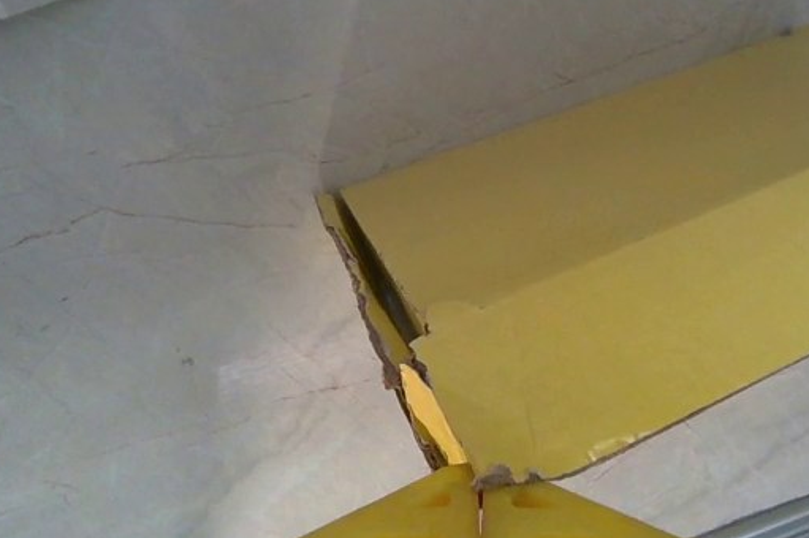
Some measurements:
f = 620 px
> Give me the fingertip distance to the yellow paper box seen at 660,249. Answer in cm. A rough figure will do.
6cm
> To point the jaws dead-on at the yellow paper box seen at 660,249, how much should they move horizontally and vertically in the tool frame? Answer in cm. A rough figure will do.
3cm right and 2cm up
